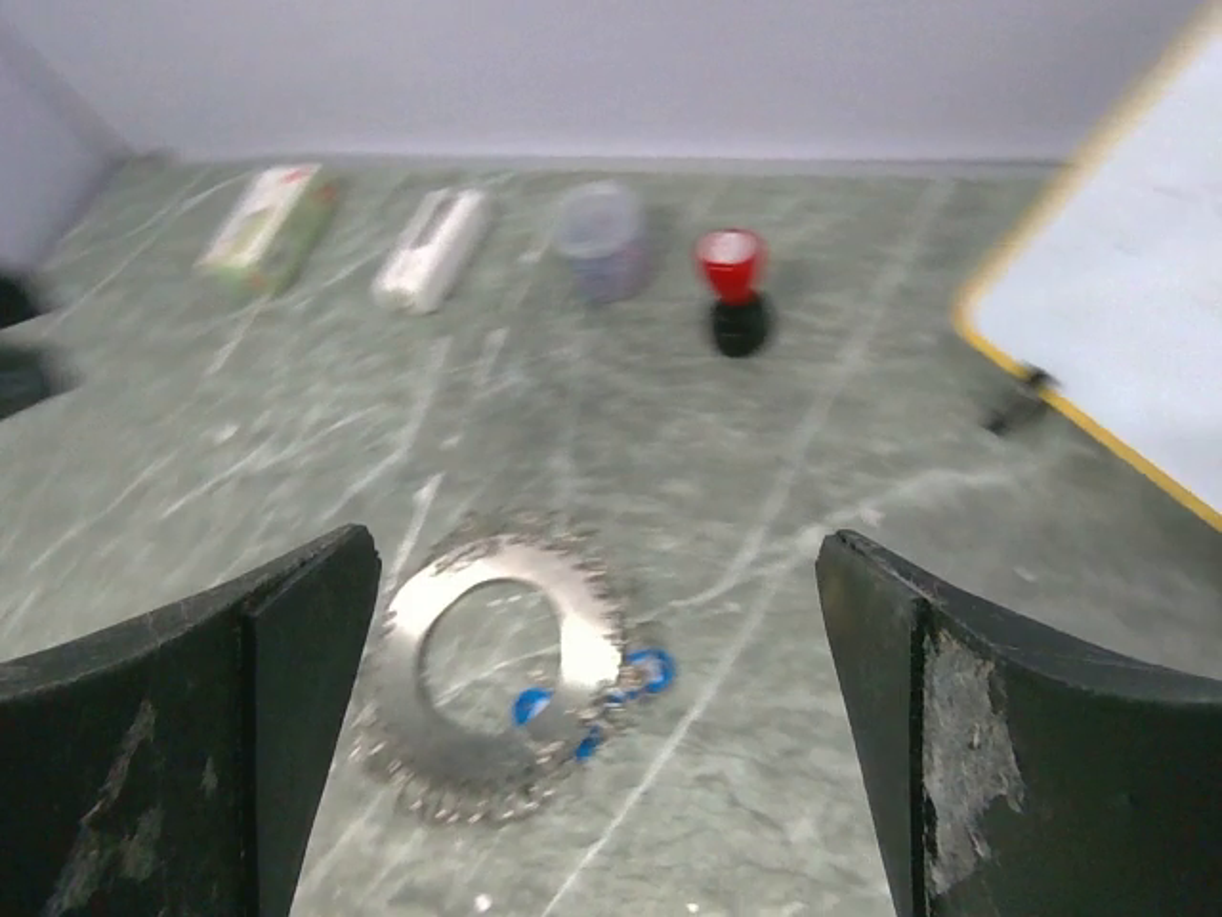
Edge to edge, the green-and-white box spans three inches.
A ruler laid along the green-and-white box would read about five inches.
